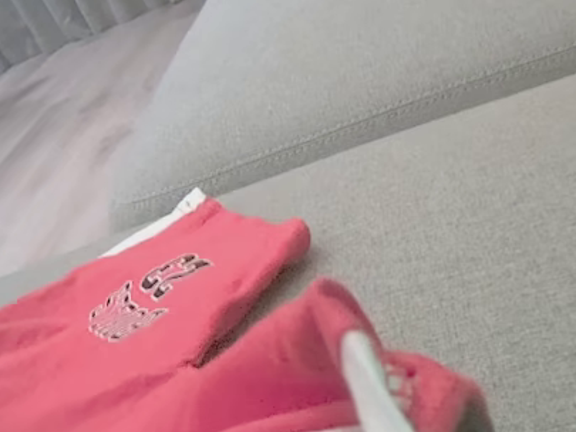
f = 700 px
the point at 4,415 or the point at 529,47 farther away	the point at 529,47
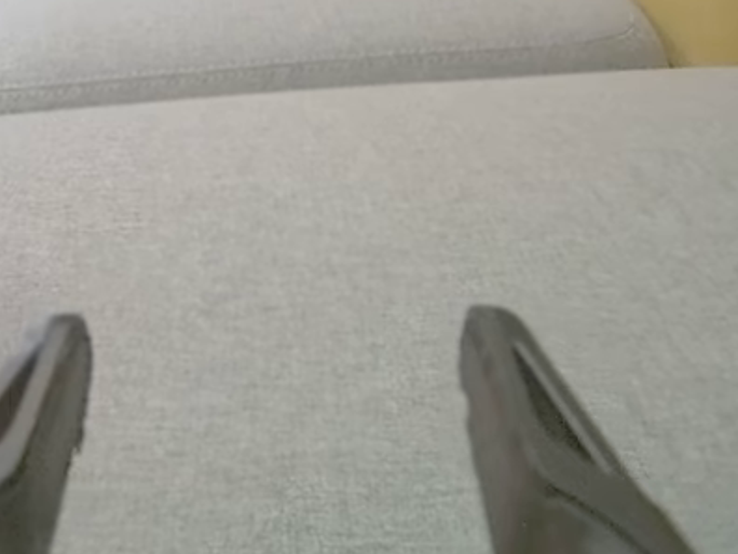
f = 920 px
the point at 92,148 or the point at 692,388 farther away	the point at 92,148
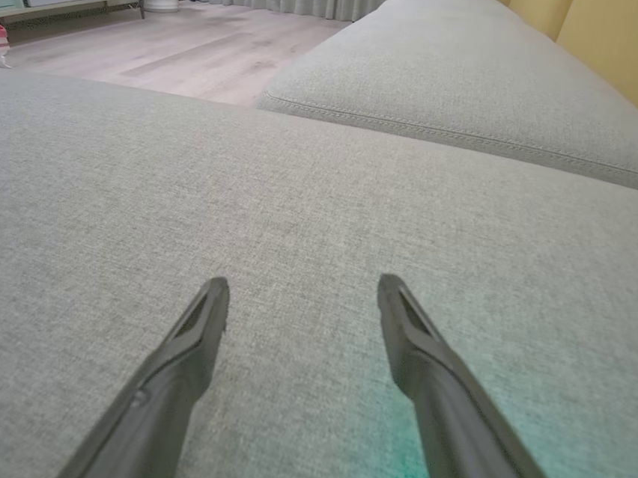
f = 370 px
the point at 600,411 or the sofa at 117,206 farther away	the sofa at 117,206
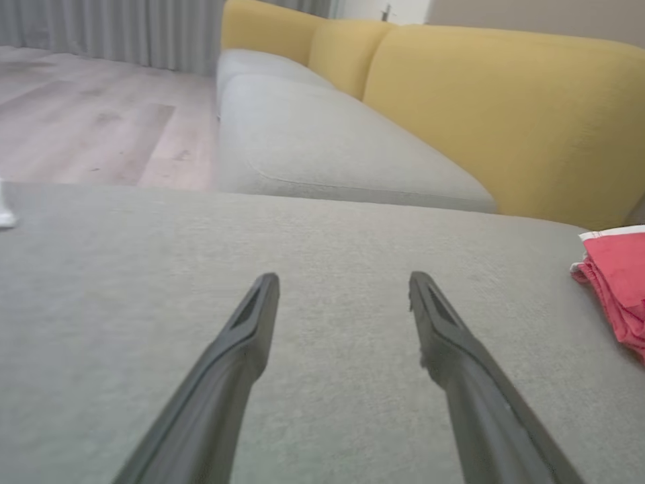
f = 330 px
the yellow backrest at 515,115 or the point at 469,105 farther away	the point at 469,105
